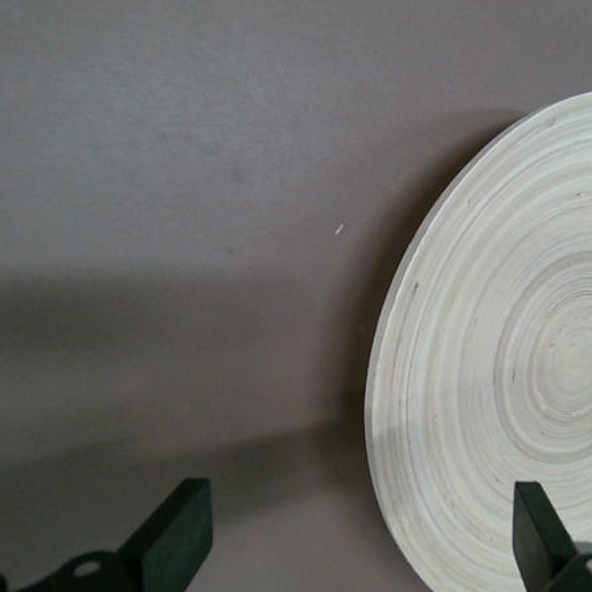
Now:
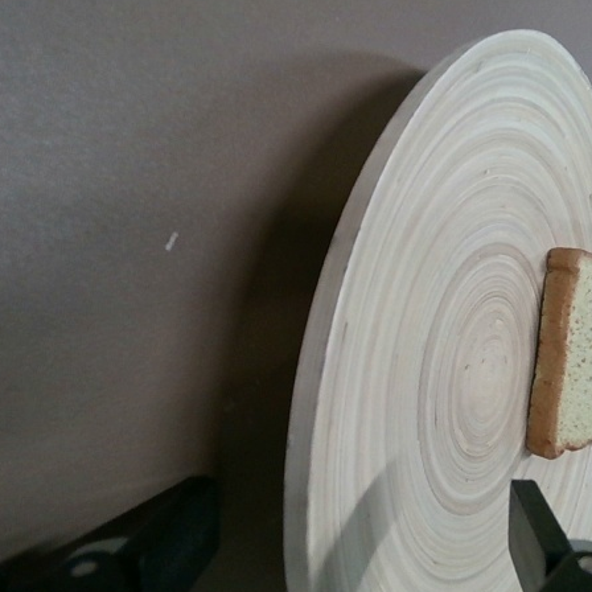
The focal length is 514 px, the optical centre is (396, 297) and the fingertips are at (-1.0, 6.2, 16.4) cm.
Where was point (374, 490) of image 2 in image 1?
[443, 403]
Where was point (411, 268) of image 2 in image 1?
[493, 260]
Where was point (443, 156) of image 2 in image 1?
[523, 183]
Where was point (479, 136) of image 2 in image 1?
[567, 168]
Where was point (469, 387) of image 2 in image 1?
[554, 362]
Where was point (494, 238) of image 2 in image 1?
out of view
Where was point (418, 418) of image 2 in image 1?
[494, 369]
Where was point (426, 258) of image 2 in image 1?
[510, 254]
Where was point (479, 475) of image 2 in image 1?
[557, 435]
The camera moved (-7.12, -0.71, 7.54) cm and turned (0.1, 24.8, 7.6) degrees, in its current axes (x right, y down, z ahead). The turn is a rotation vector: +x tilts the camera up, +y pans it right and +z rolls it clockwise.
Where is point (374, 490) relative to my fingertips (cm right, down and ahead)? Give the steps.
In image 1: (443, 403)
Lens distortion: small
Without the rotation = (443, 403) rotated by (-0.1, -24.8, -7.6) degrees = (229, 417)
Disparity in x = 229 - 374 = -145 px
Pixels from centre = 229 - 396 = -167 px
Depth = (focal length · move right - pixels from centre · move ahead) / disparity = (514 · (-7.12) - (-167) · 7.54) / (-145) = (-3659.68 - (-1259.18)) / (-145) = -2400.5 / (-145) = 16.6 cm
Right of the camera = (x - centre x) · depth / focal length = (374 - 396) · 16.6 / 514 = -0.7 cm
Down from the camera = (y - centre y) · depth / focal length = (490 - 297) · 16.6 / 514 = 6.2 cm
Offset = (right, down, depth) - fingertips = (-0.7, 6.2, 16.6) - (-1.0, 6.2, 16.4) = (0.3, 0.0, 0.2) cm
Is that point where the fingertips would close? yes
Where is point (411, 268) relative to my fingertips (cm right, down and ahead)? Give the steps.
In image 1: (493, 260)
Lens distortion: small
Without the rotation = (493, 260) rotated by (-0.1, -24.8, -7.6) degrees = (262, 263)
Disparity in x = 262 - 411 = -149 px
Pixels from centre = 262 - 396 = -134 px
Depth = (focal length · move right - pixels from centre · move ahead) / disparity = (514 · (-7.12) - (-134) · 7.54) / (-149) = (-3659.68 - (-1010.36)) / (-149) = -2649.32 / (-149) = 17.8 cm
Right of the camera = (x - centre x) · depth / focal length = (411 - 396) · 17.8 / 514 = 0.5 cm
Down from the camera = (y - centre y) · depth / focal length = (268 - 297) · 17.8 / 514 = -1.0 cm
Offset = (right, down, depth) - fingertips = (0.5, -1.0, 17.8) - (-1.0, 6.2, 16.4) = (1.5, -7.2, 1.4) cm
Is that point where the fingertips would close? no
